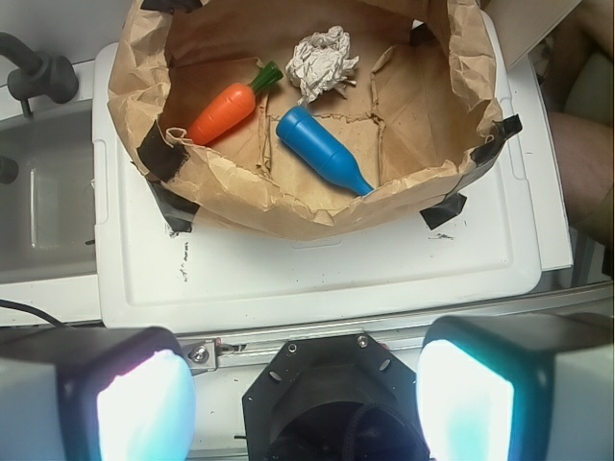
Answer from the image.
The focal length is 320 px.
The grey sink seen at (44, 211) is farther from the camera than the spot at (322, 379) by 4 inches.
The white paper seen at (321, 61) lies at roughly 10 inches from the camera.
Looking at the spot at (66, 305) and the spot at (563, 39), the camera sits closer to the spot at (66, 305).
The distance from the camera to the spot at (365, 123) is 12 inches.
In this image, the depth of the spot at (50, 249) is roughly 13 inches.
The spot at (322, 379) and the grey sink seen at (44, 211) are 14 inches apart.
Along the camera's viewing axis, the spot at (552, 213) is 11 inches out.
